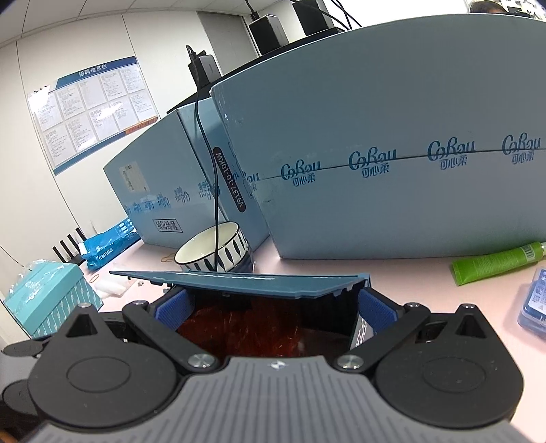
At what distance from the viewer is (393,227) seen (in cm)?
28.3

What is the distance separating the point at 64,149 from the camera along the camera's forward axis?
4.662 feet

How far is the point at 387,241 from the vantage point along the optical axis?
29.7cm

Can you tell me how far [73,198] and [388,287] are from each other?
2.164m

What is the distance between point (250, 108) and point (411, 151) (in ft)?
0.618

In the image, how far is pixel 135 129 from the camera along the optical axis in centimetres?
197.7

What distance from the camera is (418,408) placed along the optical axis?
36mm

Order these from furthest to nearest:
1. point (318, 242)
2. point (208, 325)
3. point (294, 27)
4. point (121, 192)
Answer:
1. point (294, 27)
2. point (121, 192)
3. point (318, 242)
4. point (208, 325)

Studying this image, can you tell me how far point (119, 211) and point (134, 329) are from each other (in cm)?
225.2

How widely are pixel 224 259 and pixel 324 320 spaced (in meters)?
0.167

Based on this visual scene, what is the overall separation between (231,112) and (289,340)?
0.269m

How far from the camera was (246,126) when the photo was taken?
29.8 centimetres

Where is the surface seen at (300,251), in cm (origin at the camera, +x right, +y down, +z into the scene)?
(3.5, 3.8, 37.7)

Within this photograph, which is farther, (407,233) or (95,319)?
(407,233)

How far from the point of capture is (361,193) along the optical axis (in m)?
0.279

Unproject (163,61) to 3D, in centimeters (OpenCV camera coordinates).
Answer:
(-122.7, -178.7, 212.5)

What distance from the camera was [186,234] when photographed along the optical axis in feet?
1.751

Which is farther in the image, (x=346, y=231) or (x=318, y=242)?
(x=318, y=242)

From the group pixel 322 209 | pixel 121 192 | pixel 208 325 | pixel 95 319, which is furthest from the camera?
pixel 121 192

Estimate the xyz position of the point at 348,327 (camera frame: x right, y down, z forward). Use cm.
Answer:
(5.9, 8.2, 18.9)

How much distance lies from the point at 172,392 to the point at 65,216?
7.080 ft

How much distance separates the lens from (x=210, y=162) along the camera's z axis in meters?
0.379
